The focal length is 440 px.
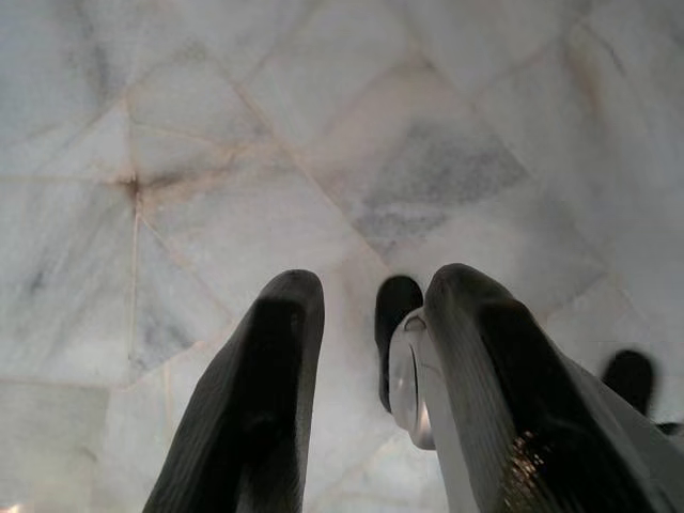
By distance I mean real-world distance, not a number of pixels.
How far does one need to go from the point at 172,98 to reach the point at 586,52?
65.4 cm

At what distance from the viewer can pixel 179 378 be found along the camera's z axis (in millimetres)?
677

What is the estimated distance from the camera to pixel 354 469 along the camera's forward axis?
0.66m

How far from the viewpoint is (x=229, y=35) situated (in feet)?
2.29

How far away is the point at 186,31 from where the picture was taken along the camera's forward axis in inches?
27.70

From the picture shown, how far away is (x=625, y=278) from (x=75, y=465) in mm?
899

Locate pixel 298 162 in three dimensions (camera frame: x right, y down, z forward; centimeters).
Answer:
(-7.3, -14.8, 67.7)

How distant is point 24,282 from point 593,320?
2.945 ft

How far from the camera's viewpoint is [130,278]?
0.69 m

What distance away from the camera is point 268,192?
67.8cm

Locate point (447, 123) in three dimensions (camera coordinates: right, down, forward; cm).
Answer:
(15.6, -20.7, 66.7)

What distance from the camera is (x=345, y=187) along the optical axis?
2.202ft

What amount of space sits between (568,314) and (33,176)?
875mm

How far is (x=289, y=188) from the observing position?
26.63 inches

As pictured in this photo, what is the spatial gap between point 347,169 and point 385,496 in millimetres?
500

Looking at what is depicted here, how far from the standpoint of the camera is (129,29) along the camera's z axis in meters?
0.71

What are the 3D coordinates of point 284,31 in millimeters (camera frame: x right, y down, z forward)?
(-97, -363, 691)

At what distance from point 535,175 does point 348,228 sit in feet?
0.96
